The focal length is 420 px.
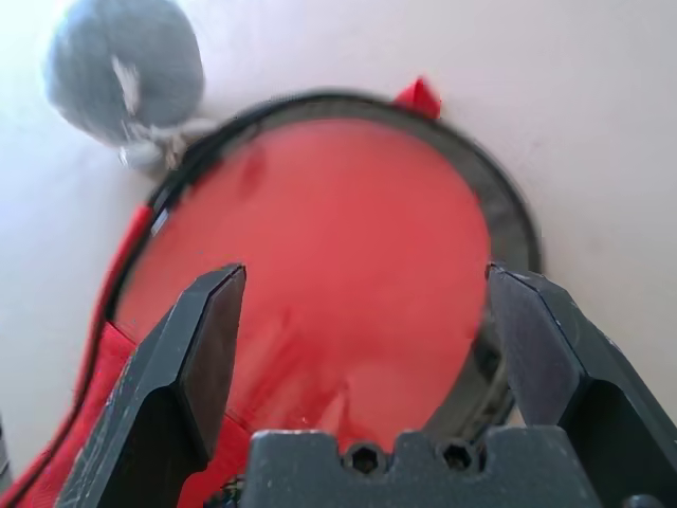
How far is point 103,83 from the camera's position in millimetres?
202

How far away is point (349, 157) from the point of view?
201mm

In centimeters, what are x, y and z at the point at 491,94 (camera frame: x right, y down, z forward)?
(8.4, -8.4, 21.9)

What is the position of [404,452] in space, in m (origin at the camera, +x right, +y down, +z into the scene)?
(0.010, 0.029, 0.060)

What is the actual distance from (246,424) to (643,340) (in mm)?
148

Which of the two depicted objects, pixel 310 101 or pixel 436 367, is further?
pixel 310 101

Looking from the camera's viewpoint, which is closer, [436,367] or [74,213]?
[436,367]

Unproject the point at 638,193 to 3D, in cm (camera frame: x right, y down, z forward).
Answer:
(13.2, -2.6, 17.8)

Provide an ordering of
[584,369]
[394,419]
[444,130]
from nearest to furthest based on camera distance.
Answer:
[584,369] < [394,419] < [444,130]

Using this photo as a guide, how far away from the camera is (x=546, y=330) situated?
0.293 ft

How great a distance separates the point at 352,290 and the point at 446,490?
0.378ft

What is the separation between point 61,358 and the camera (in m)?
0.186

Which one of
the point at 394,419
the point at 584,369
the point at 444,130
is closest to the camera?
the point at 584,369

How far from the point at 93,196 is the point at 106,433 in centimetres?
20.1

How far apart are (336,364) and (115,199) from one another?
0.517 feet

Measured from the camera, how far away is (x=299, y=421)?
14.9cm

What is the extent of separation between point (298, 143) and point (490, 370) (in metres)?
0.137

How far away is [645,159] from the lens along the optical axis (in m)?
0.185

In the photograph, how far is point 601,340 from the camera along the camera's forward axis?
0.082 metres

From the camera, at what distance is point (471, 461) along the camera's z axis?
2.39 inches

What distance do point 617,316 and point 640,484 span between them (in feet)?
0.355

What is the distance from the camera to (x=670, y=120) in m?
0.192

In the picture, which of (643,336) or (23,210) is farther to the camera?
(23,210)
